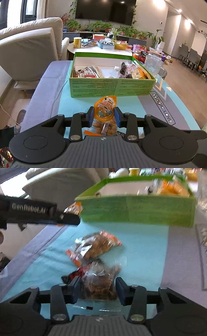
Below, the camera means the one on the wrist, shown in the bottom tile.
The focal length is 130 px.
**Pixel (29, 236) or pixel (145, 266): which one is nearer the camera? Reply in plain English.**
Closer: pixel (145, 266)

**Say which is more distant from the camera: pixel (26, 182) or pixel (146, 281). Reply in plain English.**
Pixel (26, 182) is more distant.

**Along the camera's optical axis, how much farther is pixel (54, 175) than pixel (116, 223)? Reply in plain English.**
It's 30.8 cm farther away.

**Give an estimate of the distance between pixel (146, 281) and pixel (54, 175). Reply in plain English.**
71.4 cm

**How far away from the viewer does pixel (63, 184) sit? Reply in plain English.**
It's roughly 67.3 cm from the lens.

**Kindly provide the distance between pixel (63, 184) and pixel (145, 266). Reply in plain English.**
~70.1 cm

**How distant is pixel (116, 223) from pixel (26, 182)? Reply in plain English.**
I get 82.2 cm.

